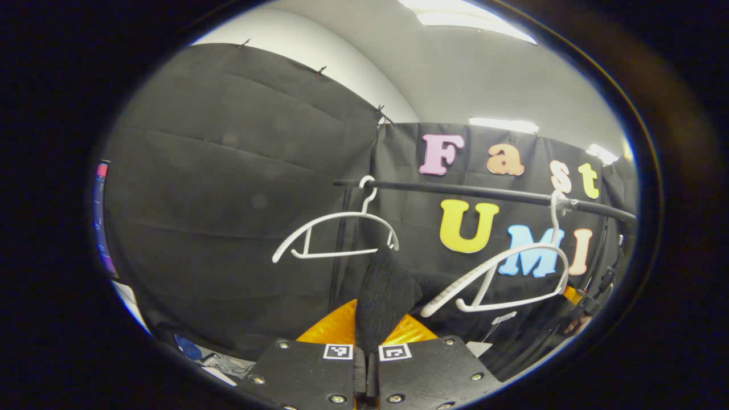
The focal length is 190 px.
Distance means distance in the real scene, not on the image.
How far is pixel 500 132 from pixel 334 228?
136.3 centimetres

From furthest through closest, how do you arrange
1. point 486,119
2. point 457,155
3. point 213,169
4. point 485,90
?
point 486,119
point 485,90
point 457,155
point 213,169

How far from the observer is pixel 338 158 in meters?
1.117

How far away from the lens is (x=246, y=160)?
67.9 centimetres

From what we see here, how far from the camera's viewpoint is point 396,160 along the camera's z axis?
4.159ft

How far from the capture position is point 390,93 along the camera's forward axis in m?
2.214

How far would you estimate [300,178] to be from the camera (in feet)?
3.007

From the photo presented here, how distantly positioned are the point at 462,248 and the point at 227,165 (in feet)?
4.124

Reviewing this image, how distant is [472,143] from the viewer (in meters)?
1.021

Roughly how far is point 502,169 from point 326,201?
111.1cm

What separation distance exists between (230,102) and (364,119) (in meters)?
1.024

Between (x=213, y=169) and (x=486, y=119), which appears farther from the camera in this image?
(x=486, y=119)

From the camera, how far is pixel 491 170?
911 mm

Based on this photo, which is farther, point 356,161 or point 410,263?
point 356,161

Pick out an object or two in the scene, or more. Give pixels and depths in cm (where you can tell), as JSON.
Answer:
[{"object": "black cloth wall", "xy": [228, 188], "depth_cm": 61.8}, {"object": "plain white wall", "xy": [342, 62]}, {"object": "pale grey ceiling", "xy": [484, 85]}]

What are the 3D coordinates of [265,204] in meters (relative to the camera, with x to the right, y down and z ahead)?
(-0.466, -0.013, 0.762)

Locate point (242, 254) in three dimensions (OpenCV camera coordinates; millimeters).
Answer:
(-555, 243, 665)

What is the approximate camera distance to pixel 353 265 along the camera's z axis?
3.605 feet
